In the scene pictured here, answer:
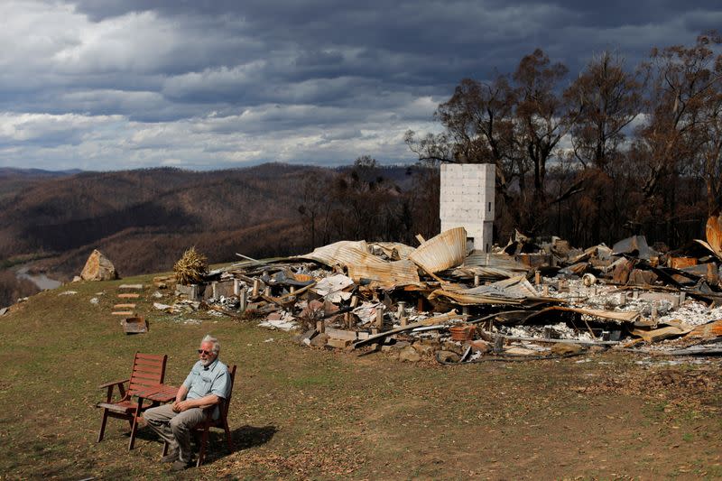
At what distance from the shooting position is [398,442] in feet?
26.5

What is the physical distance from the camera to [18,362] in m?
14.7

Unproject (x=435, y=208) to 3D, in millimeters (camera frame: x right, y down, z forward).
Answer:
(6023, -2628, 53594)

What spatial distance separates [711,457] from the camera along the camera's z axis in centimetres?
641

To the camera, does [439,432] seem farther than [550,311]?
No

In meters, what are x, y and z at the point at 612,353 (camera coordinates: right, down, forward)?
(4.98, 2.23, 13.12)

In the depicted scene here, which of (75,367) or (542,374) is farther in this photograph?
(75,367)

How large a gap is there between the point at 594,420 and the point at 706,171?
3987cm

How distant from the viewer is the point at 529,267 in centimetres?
2331

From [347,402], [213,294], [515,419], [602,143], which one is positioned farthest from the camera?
[602,143]

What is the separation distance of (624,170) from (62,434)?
44.6 m

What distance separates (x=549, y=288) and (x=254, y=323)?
9421mm

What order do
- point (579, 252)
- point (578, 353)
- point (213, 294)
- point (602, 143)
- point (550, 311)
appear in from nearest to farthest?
point (578, 353) → point (550, 311) → point (213, 294) → point (579, 252) → point (602, 143)

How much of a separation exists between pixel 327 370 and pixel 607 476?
24.8 ft

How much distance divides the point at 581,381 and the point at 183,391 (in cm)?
633

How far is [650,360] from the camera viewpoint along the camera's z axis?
39.5 feet

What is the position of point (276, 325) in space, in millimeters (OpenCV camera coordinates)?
(-2317, 2329, 18188)

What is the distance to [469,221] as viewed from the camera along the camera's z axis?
1273 inches

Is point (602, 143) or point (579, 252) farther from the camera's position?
point (602, 143)

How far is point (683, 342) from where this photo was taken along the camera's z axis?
13625 millimetres

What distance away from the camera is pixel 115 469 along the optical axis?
7.53m

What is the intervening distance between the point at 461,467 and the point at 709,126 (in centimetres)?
4028

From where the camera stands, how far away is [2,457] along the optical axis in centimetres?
809
